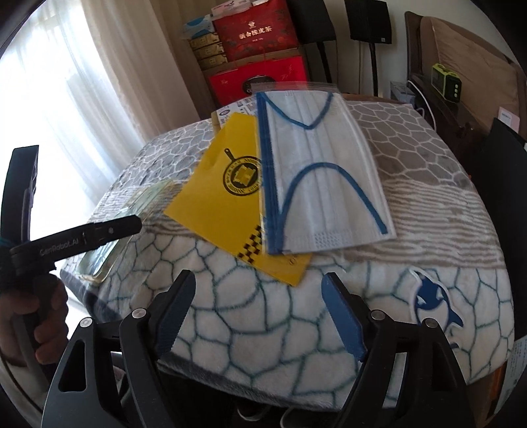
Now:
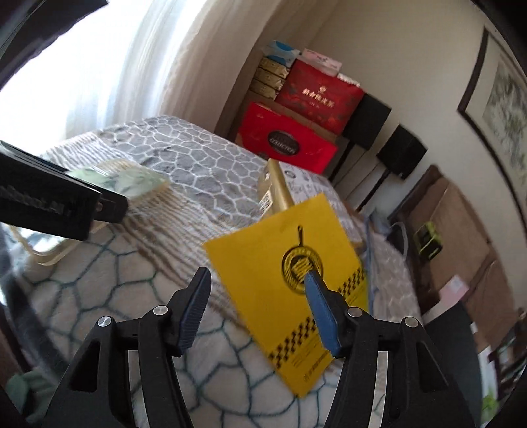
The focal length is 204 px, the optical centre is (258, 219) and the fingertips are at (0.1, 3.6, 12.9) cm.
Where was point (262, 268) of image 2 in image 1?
[211, 197]
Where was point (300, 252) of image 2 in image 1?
[235, 165]
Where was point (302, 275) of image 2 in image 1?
[245, 179]
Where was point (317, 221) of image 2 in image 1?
[238, 134]
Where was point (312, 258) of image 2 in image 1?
[247, 162]
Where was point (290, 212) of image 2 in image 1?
[214, 145]
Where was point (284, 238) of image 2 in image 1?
[218, 166]
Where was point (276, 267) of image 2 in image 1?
[221, 189]
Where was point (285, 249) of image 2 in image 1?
[222, 172]
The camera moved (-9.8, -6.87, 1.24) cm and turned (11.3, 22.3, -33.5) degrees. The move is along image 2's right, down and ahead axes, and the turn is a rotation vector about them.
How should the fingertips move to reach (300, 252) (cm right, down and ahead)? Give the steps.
In image 1: (235, 165)
Lens distortion: small
Corrected for the turn = (235, 165) rotated by (-11.3, -22.3, 33.5) degrees = (180, 174)
Parallax in x = 180 - 300 = -120 px
Pixels from centre = 180 - 258 = -78 px
Depth = (focal length * move right - pixels from centre * move ahead) / parallax = (204 * (-9.8) - (-78) * 1.24) / (-120) = (-1999.2 - (-96.72)) / (-120) = -1902.48 / (-120) = 15.9 cm
Right of the camera ~ 3.4 cm
Down from the camera ~ 2.6 cm
From the fingertips = (right, down, depth) - fingertips = (3.4, 2.6, 15.9) - (0.1, 3.6, 12.9) = (3.3, -1.0, 3.0) cm
Would closing now pinch that exact spot? no
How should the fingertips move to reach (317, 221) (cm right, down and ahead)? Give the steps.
In image 1: (238, 134)
Lens distortion: small
Corrected for the turn = (238, 134) rotated by (-11.3, -22.3, 33.5) degrees = (201, 153)
Parallax in x = 201 - 317 = -116 px
Pixels from centre = 201 - 258 = -57 px
Depth = (focal length * move right - pixels from centre * move ahead) / parallax = (204 * (-9.8) - (-57) * 1.24) / (-116) = (-1999.2 - (-70.68)) / (-116) = -1928.52 / (-116) = 16.6 cm
Right of the camera ~ 5.0 cm
Down from the camera ~ 0.2 cm
From the fingertips = (right, down, depth) - fingertips = (5.0, 0.2, 16.6) - (0.1, 3.6, 12.9) = (4.9, -3.4, 3.7) cm
Would closing now pinch that exact spot? no
